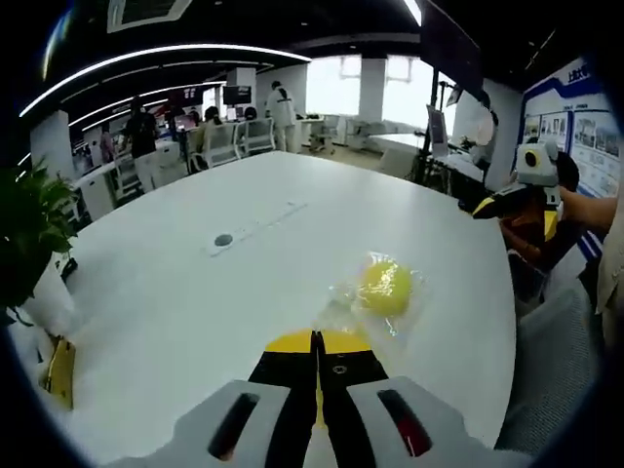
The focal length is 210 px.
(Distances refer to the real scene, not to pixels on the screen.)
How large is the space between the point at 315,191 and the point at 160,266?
479 mm

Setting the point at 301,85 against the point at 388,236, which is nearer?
the point at 388,236

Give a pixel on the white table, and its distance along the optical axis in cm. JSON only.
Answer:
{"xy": [175, 292], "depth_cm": 28.1}

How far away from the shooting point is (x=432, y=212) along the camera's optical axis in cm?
55.6

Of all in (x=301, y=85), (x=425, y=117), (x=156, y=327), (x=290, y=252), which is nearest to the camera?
(x=156, y=327)

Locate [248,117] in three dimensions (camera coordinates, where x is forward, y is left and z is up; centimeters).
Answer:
(255.6, 98.6, 169.0)

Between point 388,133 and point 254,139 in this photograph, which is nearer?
point 254,139

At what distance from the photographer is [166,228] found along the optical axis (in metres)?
0.440

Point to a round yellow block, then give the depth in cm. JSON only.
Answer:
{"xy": [384, 286], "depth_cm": 27.2}

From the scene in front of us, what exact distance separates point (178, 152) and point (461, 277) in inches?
128.84

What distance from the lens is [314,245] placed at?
16.02 inches

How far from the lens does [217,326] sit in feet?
0.804

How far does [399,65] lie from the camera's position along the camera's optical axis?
10.781 feet

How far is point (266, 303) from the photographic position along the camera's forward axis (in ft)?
0.940

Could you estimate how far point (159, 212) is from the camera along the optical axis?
514 mm

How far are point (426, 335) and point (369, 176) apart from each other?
66.2 centimetres

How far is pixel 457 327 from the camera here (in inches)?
9.48

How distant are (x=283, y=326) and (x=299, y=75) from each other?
6.341 meters

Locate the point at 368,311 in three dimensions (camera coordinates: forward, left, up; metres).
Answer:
(0.279, -0.076, -0.113)
